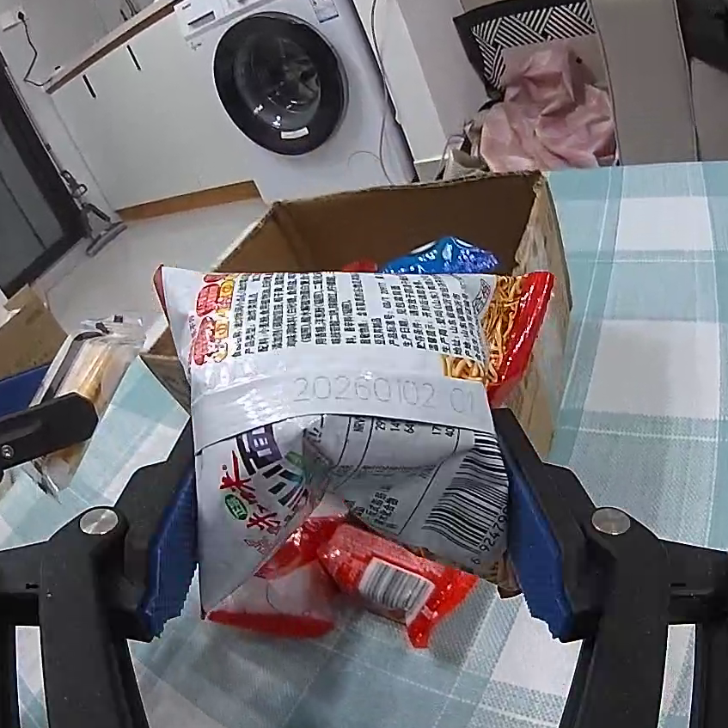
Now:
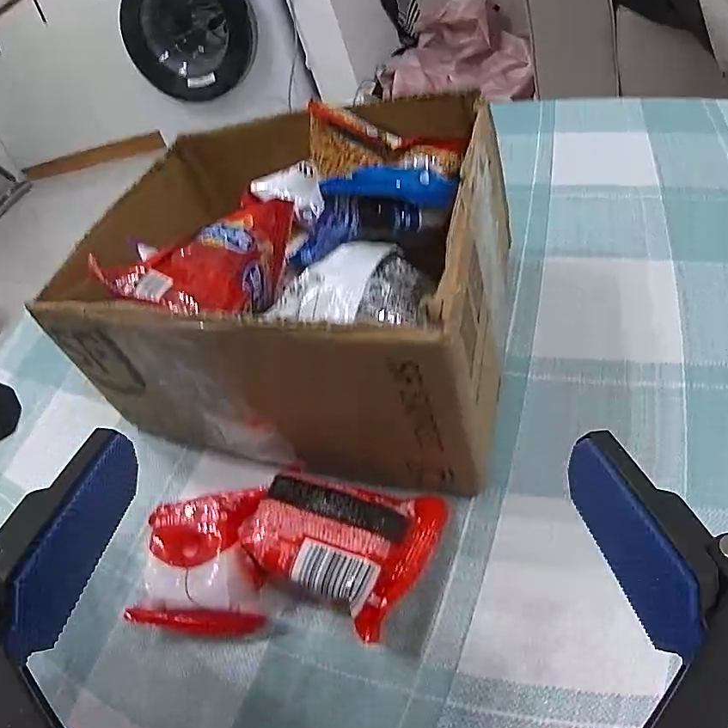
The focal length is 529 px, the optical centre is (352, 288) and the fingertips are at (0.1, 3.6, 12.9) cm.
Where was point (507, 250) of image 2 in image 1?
[567, 314]
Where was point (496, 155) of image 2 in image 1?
[555, 230]
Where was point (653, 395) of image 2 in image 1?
[688, 448]
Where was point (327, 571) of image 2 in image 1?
[388, 585]
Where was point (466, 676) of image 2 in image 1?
[498, 683]
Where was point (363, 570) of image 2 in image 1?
[419, 585]
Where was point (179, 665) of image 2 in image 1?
[251, 662]
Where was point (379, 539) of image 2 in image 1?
[436, 560]
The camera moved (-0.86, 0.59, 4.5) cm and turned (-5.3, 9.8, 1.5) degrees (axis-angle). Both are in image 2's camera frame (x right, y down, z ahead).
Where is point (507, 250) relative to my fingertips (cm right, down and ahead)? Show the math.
Same point in image 1: (567, 314)
Lens distortion: too large to triangulate
Depth ≈ 32.9 cm
Right of the camera ≈ 9.9 cm
Down from the camera ≈ -2.5 cm
From the fingertips = (right, down, depth) − fingertips = (9.9, -2.5, 32.9) − (0.1, 3.6, 12.9) = (9.8, -6.1, 20.0) cm
If I closed now, would that point be between the fingertips? no
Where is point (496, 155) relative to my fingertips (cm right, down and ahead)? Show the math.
Same point in image 1: (555, 230)
Lens distortion: too large to triangulate
Depth ≈ 28.9 cm
Right of the camera ≈ 8.2 cm
Down from the camera ≈ -7.7 cm
From the fingertips = (right, down, depth) − fingertips = (8.2, -7.7, 28.9) − (0.1, 3.6, 12.9) = (8.1, -11.3, 16.0) cm
If I closed now, would that point be between the fingertips? no
